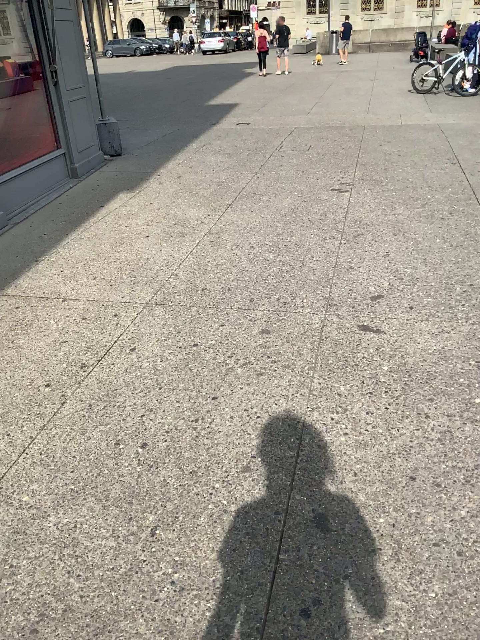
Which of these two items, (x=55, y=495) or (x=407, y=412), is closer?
(x=55, y=495)

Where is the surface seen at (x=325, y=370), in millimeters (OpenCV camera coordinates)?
(423, 280, 2615)

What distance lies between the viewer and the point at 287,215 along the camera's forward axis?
15.6ft

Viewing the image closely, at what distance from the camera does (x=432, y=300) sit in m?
3.19

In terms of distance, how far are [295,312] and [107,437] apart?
1374 mm

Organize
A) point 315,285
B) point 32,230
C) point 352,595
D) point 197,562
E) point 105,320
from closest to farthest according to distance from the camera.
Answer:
point 352,595, point 197,562, point 105,320, point 315,285, point 32,230

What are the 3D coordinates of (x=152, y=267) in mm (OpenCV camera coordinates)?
(-635, -334, 3906)

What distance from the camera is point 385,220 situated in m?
4.48

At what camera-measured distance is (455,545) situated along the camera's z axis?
170 centimetres

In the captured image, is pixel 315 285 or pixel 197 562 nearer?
pixel 197 562

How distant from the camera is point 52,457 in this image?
2182 mm

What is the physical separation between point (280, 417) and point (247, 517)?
56 centimetres

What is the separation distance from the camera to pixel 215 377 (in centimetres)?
262

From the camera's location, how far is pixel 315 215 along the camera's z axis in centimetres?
471

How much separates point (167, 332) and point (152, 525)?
135cm

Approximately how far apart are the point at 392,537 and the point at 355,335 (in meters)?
1.30

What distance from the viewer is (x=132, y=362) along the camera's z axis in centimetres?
278

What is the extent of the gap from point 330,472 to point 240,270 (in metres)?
2.01

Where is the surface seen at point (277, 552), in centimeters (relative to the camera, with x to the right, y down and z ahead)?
(12, 77, 172)

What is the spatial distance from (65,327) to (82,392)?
738mm

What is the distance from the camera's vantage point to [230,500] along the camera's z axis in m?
1.93

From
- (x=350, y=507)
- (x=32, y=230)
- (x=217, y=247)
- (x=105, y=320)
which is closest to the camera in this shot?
(x=350, y=507)

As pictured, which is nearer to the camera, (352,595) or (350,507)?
(352,595)
